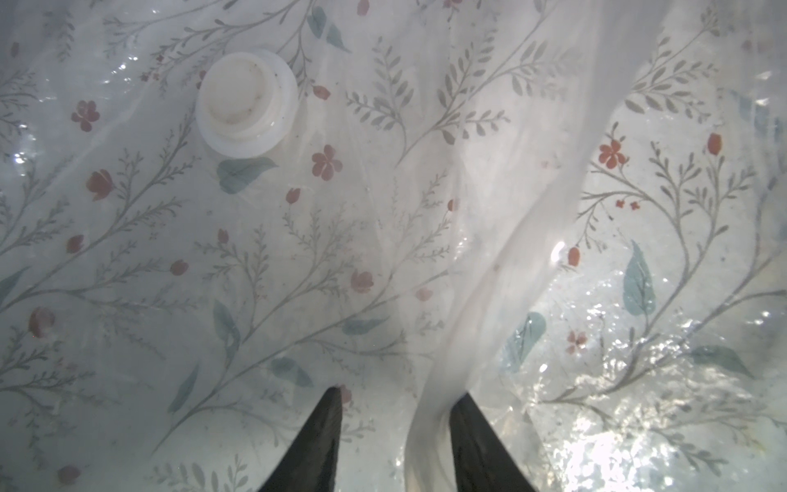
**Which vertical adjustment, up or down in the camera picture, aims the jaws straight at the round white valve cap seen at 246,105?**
Up

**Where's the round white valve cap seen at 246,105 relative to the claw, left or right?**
Left

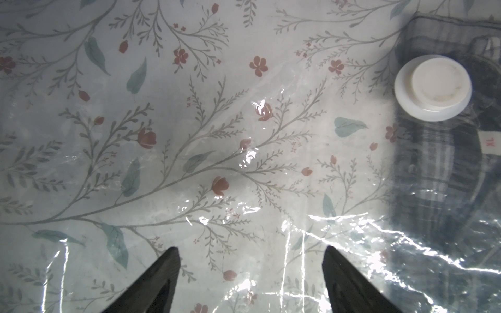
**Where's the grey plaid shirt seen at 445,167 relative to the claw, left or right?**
Right

